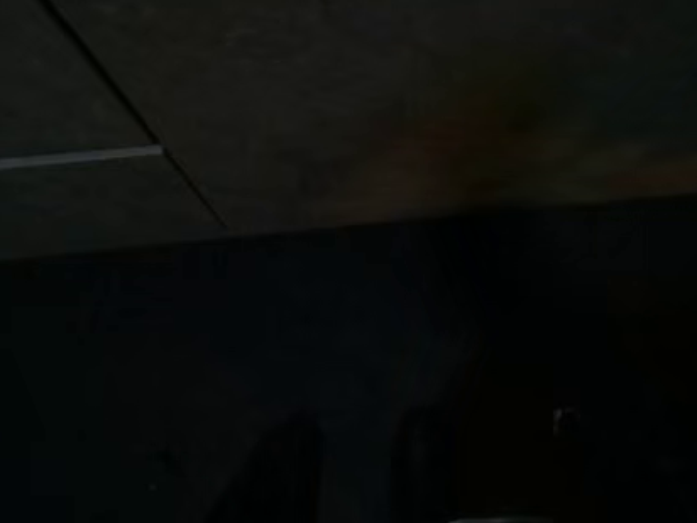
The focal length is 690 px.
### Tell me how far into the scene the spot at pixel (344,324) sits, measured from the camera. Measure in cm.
65.6 centimetres

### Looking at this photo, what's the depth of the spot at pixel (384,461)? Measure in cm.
64.2 centimetres

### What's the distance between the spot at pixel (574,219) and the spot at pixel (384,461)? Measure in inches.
11.7 inches

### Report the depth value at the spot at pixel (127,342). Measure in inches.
25.9 inches

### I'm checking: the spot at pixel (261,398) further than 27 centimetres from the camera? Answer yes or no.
yes

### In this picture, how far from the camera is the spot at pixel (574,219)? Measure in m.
0.655 metres

